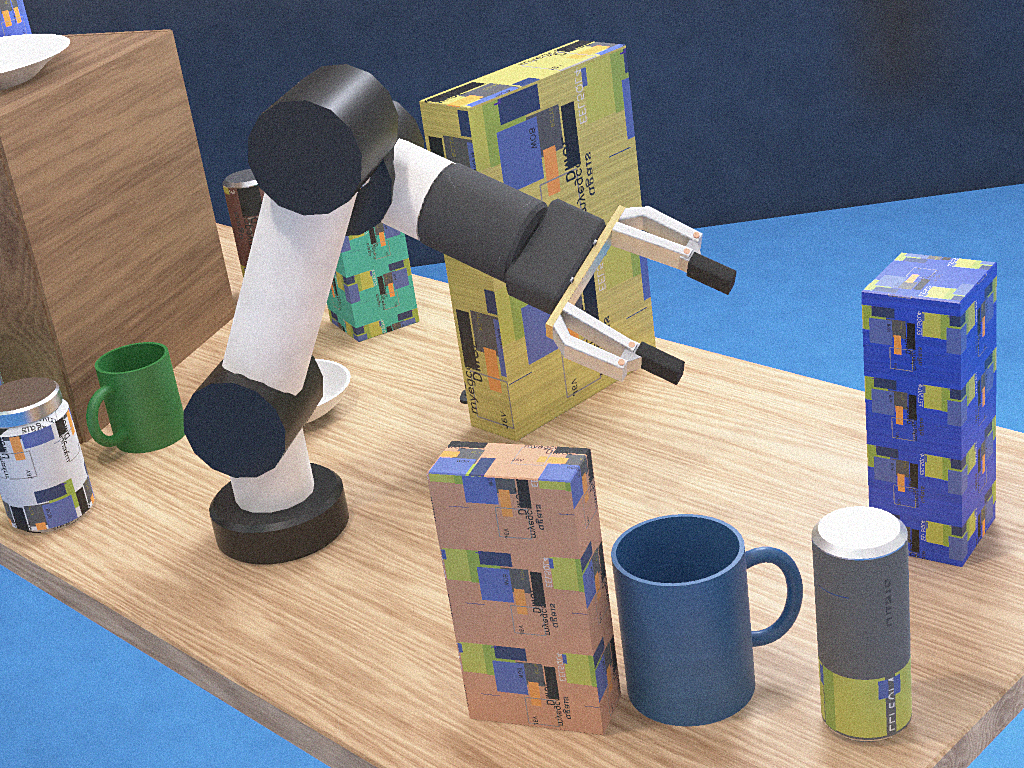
Taking the box at (527, 583) as the reference, how far behind it is the mug at (137, 399) in depth (m)? Tell me briefly.
=> Just about 0.45 m.
Judging by depth only, is point (283, 68) nearer to the viewer than the can at (863, 622)? Reply YES or NO.
=> NO
need distance point (283, 68) to the mug at (137, 399)
Answer in m. Tell me briefly.
=> Best guess: 2.35 m.
Which is farther from the spot the photo was taken from, point (284, 497) or point (634, 385)? Answer in a sentence.
=> Point (634, 385) is the more distant one.
